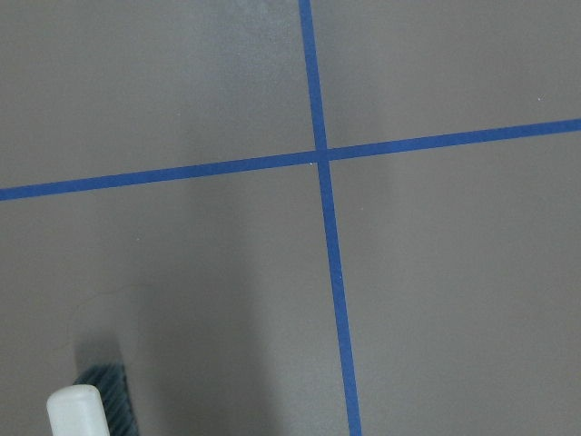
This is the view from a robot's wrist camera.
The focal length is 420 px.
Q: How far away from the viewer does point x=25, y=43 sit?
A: around 35.4 centimetres
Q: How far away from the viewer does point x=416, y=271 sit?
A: around 34.5 centimetres
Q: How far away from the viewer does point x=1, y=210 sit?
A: around 35.0 centimetres
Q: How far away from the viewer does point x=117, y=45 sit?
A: around 35.3 centimetres
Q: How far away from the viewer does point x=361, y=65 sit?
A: around 35.0 centimetres
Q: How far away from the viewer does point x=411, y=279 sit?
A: around 34.5 centimetres
